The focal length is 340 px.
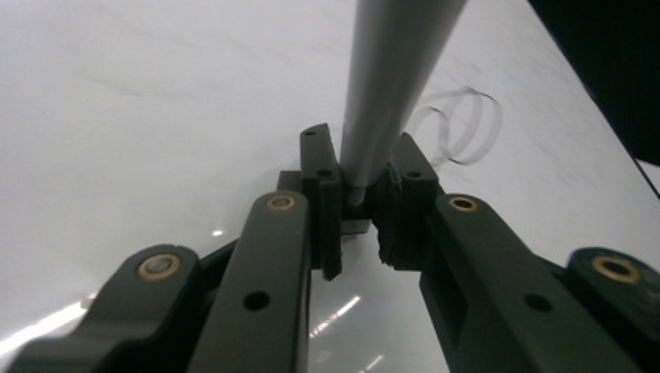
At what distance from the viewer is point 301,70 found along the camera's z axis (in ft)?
0.44

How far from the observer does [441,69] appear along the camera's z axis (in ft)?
0.56

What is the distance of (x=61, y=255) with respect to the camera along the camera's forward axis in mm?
84

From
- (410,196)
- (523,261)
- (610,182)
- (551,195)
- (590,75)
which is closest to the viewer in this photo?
(523,261)

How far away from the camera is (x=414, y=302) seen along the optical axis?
12.2cm

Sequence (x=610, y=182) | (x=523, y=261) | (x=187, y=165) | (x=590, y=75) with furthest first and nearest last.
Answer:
(x=590, y=75), (x=610, y=182), (x=187, y=165), (x=523, y=261)

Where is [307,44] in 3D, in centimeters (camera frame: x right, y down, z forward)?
(-0.9, -5.9, 13.9)

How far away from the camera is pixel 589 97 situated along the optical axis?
23.6 cm

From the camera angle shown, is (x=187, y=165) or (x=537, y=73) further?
(x=537, y=73)

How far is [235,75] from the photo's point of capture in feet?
0.39

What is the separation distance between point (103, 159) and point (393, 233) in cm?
8.2

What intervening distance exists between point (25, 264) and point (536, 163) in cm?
21.2

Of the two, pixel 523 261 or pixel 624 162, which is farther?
pixel 624 162

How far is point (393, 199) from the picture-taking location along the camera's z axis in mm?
86

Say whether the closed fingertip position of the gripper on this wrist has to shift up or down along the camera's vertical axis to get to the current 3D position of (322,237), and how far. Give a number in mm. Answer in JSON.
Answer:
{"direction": "down", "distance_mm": 17}

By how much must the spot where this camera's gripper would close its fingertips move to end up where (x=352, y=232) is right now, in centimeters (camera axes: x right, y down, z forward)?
(0.3, 2.0, 0.7)

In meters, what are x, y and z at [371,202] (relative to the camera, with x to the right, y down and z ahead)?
(0.012, 0.005, 0.099)

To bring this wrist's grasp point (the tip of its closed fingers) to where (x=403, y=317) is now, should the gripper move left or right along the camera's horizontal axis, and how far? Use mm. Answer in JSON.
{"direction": "right", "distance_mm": 21}

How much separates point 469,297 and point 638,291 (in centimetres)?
2.6

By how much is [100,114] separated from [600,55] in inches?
15.56

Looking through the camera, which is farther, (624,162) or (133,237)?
(624,162)

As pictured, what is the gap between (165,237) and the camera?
0.311ft

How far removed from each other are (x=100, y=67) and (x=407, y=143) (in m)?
0.10

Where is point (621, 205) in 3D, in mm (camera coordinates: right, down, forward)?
(180, 12, 207)

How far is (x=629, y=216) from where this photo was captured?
0.21 m

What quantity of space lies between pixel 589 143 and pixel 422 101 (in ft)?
0.44

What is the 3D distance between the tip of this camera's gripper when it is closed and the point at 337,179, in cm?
2.5
